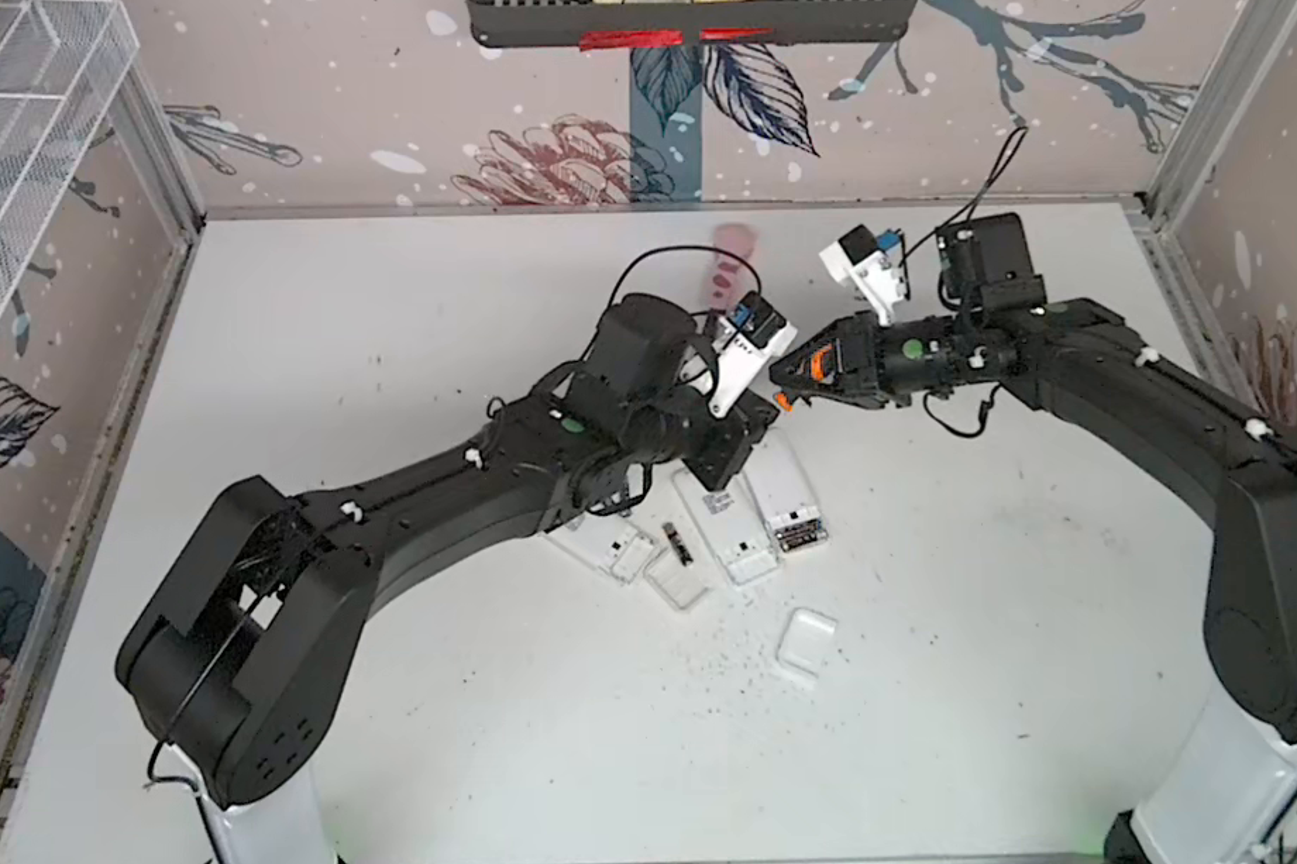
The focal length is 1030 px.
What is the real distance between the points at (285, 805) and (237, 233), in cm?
82.2
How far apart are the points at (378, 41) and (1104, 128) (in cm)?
84.0
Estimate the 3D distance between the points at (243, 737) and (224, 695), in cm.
2.1
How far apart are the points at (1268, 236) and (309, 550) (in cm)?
104.7
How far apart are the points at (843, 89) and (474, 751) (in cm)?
78.6
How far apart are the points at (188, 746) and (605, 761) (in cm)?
44.3
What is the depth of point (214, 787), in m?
0.467
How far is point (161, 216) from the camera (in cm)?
123.9
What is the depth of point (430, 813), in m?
0.823
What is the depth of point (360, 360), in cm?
110.0
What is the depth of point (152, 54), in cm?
110.4
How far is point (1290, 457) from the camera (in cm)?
52.1
